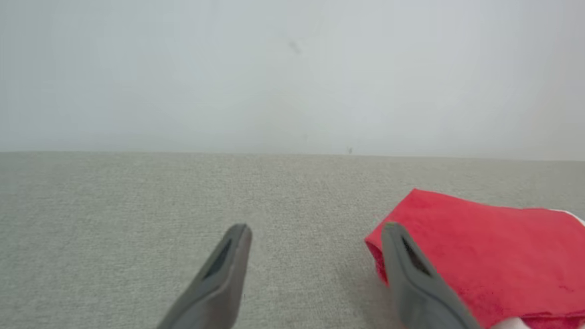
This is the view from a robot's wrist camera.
please estimate depth for point (337,19)
The camera is 19.2 inches from point (337,19).
Is it the case that point (241,73) is closer to the camera than point (264,209)?
No
camera to point (501,84) distance pls
23.0 inches, roughly.
What's the distance to point (243,179) from the camera position?
I'd say 12.6 inches.
Depth to point (131,204), please.
It's roughly 10.7 inches from the lens.
How far are point (264,209) and point (241,73) from each other?
Around 11.4 inches.
does point (94,268) sit further than 6 inches away from the lens
Yes
